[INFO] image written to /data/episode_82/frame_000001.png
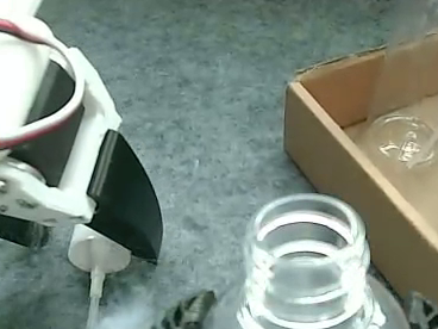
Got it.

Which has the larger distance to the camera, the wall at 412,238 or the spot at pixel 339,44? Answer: the spot at pixel 339,44
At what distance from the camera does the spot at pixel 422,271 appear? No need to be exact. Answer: 18 centimeters
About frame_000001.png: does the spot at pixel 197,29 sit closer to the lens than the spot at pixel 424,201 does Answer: no
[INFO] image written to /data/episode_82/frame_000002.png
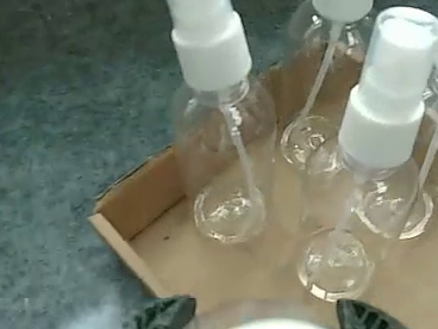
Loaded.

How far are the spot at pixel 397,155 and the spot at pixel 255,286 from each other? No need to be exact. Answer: 12 centimeters
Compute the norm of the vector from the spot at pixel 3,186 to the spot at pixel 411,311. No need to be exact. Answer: 21 centimeters
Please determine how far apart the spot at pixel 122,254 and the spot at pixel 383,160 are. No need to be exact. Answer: 12 centimeters
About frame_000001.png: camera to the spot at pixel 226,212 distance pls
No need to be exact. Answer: 23 centimeters
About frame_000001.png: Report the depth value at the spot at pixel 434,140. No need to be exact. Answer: 25 centimeters
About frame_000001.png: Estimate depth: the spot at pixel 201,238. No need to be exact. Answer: 22 centimeters
